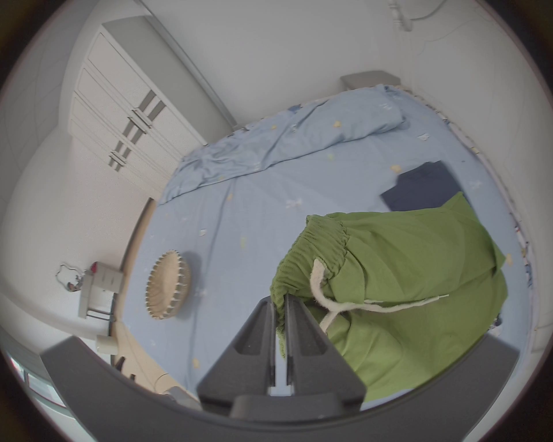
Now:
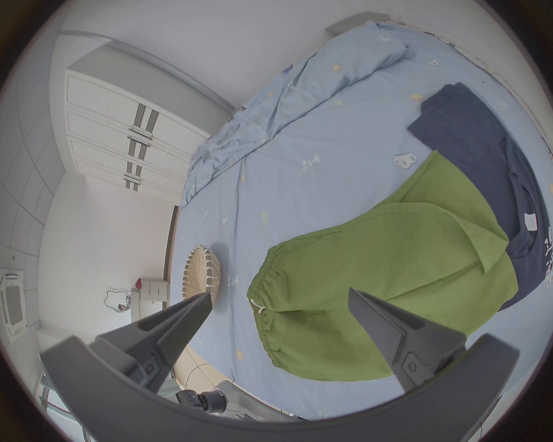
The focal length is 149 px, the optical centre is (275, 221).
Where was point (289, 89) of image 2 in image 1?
[291, 130]
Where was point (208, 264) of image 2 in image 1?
[180, 271]
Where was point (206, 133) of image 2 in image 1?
[203, 140]
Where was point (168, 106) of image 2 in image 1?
[176, 101]
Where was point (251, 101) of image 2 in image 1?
[254, 127]
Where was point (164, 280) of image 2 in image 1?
[120, 270]
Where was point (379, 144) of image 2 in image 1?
[352, 203]
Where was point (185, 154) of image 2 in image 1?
[177, 152]
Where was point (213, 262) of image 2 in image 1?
[185, 270]
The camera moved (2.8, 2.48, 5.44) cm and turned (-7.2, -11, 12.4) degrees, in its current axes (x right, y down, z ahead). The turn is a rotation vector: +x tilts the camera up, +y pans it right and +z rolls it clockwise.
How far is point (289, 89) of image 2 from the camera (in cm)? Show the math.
Same point in image 1: (291, 130)
Lens distortion: too large to triangulate
Estimated depth ~ 44.9 cm
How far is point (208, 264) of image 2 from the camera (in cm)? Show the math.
Same point in image 1: (180, 271)
Lens distortion: too large to triangulate
Estimated depth ~ 44.6 cm
